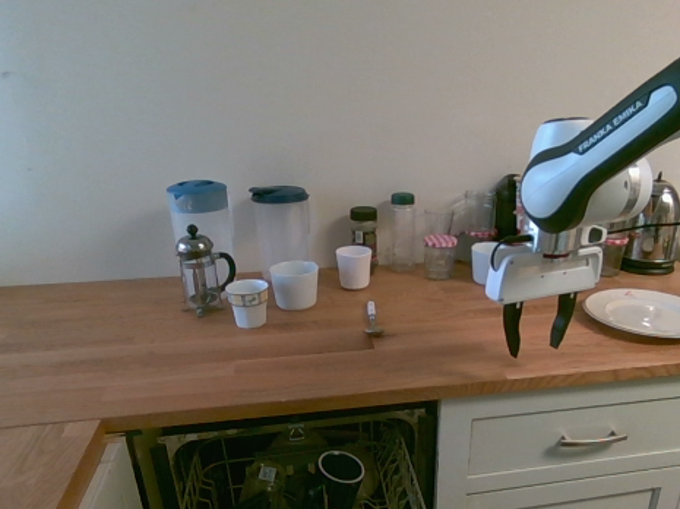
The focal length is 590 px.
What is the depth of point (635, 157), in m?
0.619
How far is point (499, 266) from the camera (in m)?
0.835
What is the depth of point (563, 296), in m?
0.921
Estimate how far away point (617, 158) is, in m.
0.626
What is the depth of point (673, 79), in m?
0.572
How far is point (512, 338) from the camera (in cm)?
90.4
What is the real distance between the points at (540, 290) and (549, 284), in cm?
1.7
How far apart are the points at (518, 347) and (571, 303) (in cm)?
11.2
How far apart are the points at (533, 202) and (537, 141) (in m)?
0.143
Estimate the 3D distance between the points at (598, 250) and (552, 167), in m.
0.250
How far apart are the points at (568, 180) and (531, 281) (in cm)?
21.4
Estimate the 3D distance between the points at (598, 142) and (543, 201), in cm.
8.9
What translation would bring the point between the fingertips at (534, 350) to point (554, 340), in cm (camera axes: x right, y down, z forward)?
3.7, -1.6, 1.3
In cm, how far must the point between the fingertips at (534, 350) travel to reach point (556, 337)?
4.4
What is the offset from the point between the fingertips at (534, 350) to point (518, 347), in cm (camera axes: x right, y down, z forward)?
-3.4, -0.5, -3.5
